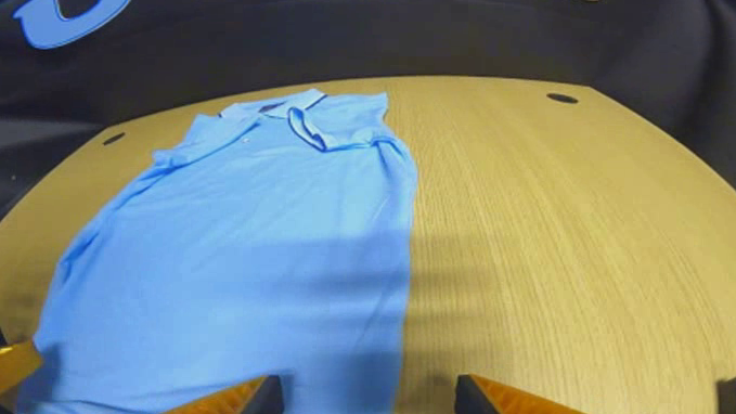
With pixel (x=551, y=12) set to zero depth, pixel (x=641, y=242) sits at -32.3 cm.
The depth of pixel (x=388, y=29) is 64.6 cm.
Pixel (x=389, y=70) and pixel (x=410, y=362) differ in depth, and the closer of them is pixel (x=410, y=362).
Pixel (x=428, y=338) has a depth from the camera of 18.8 cm.
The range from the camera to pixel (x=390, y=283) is 22.8 cm.
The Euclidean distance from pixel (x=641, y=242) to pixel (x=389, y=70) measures 65.0 cm.
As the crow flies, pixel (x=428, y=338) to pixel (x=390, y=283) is 5.3 cm.
